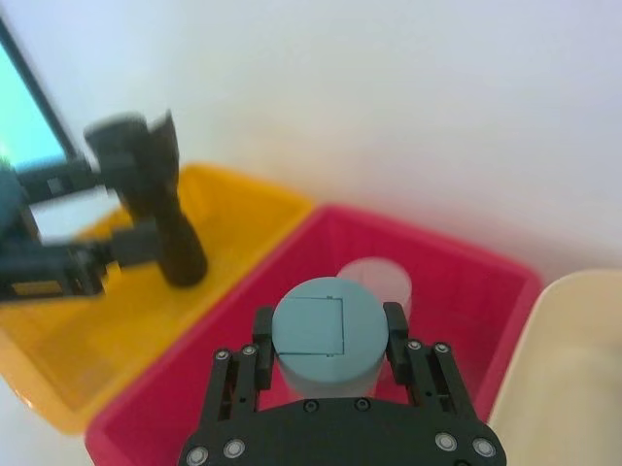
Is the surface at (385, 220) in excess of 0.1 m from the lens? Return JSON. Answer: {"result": true}
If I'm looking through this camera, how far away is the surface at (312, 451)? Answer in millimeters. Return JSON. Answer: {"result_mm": 95}
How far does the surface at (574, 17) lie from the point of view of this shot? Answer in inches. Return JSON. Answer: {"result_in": 7.8}
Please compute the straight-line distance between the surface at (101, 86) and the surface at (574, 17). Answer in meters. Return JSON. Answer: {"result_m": 0.537}
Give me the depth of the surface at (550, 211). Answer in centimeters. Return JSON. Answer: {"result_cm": 26.8}
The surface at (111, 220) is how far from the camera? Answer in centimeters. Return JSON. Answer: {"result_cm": 36.3}
